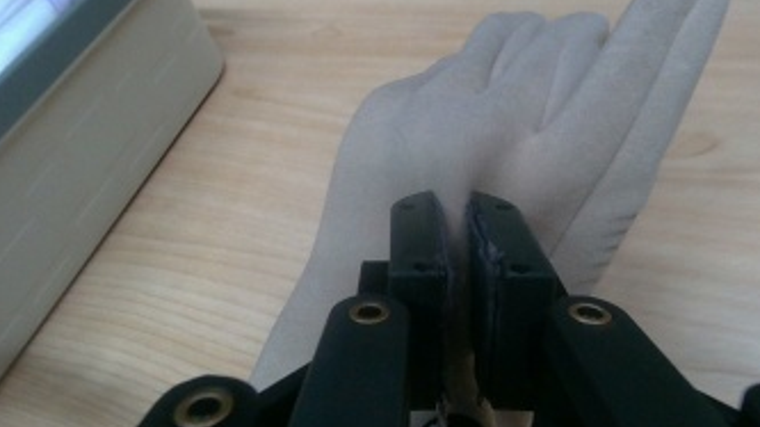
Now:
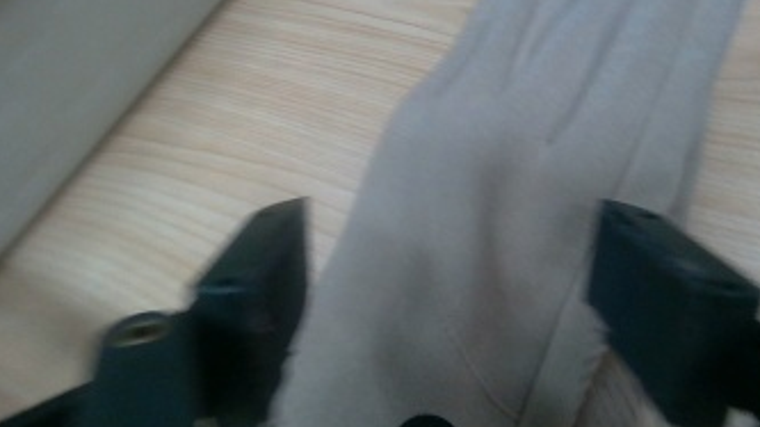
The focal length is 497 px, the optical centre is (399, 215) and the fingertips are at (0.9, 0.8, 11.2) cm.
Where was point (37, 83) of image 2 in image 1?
[49, 201]
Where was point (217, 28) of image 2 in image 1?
[197, 129]
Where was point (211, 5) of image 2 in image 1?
[191, 111]
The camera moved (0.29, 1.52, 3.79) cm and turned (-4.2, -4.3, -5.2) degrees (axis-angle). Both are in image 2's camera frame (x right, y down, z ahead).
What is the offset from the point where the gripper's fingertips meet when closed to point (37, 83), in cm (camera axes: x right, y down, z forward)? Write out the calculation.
Match in image 1: (49, 201)
Lens distortion: small
With the camera's turn undone = (49, 201) rotated by (4.2, 4.3, 5.2) degrees = (104, 137)
Parallax in x = 104 - 37 = 67 px
Pixels from centre = 104 - 399 = -295 px
Depth = (focal length * move right - pixels from centre * move ahead) / parallax = (497 * 0.29 - (-295) * 3.79) / 67 = (144.13 - (-1118.05)) / 67 = 1262.18 / 67 = 18.8 cm
Right of the camera: about -13.9 cm
Down from the camera: about -5.1 cm
From the fingertips = (right, down, depth) - fingertips = (-13.9, -5.1, 18.8) - (0.9, 0.8, 11.2) = (-14.8, -5.9, 7.6) cm
If I closed now, would that point be between the fingertips? no
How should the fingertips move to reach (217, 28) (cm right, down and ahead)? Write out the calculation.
Match in image 1: (197, 129)
Lens distortion: small
With the camera's turn undone = (197, 129) rotated by (4.2, 4.3, 5.2) degrees = (246, 78)
Parallax in y = 78 - 28 = 50 px
Pixels from centre = 78 - 215 = -137 px
Depth = (focal length * move down - pixels from centre * move ahead) / parallax = (497 * 1.52 - (-137) * 3.79) / 50 = (755.44 - (-519.23)) / 50 = 1274.67 / 50 = 25.5 cm
Right of the camera = (x - centre x) * depth / focal length = (217 - 399) * 25.5 / 497 = -9.3 cm
Down from the camera = (y - centre y) * depth / focal length = (28 - 215) * 25.5 / 497 = -9.6 cm
From the fingertips = (right, down, depth) - fingertips = (-9.3, -9.6, 25.5) - (0.9, 0.8, 11.2) = (-10.2, -10.4, 14.3) cm
If I closed now, would that point be between the fingertips? no
